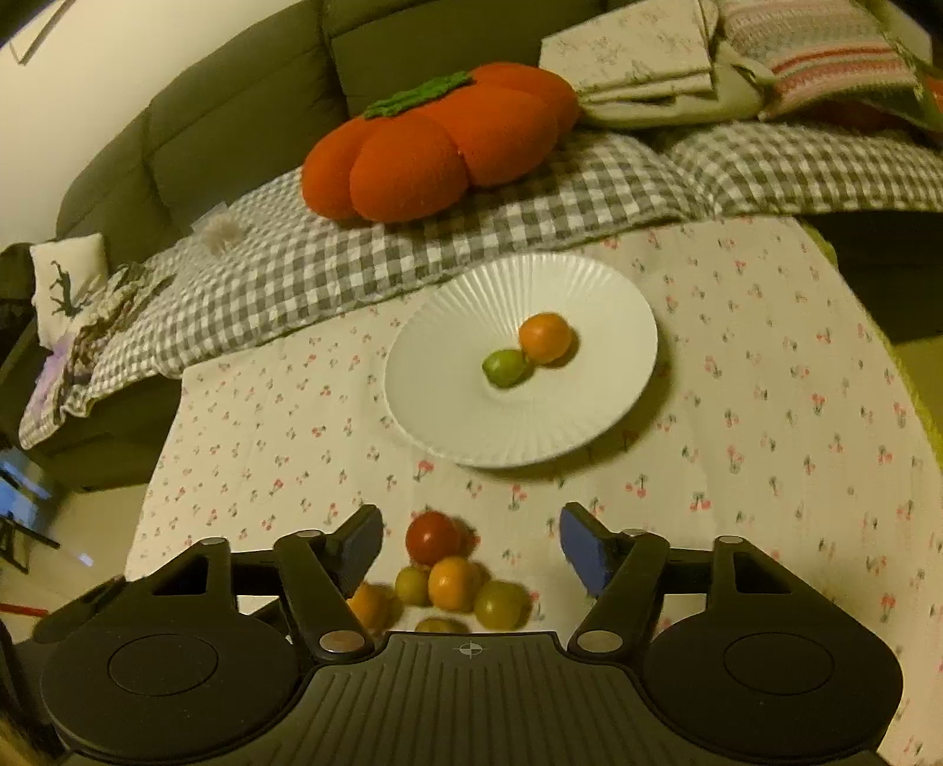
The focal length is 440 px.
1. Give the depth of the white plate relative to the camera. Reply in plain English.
Estimated at 33.9 centimeters.
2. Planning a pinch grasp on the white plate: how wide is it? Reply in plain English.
It measures about 20.9 centimeters.
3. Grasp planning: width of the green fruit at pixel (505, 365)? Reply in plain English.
The green fruit at pixel (505, 365): about 3.3 centimeters.
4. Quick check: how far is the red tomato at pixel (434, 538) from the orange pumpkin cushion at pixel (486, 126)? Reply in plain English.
Roughly 38.3 centimeters.
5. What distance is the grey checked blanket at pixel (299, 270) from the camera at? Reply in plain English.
I'd estimate 48.7 centimeters.
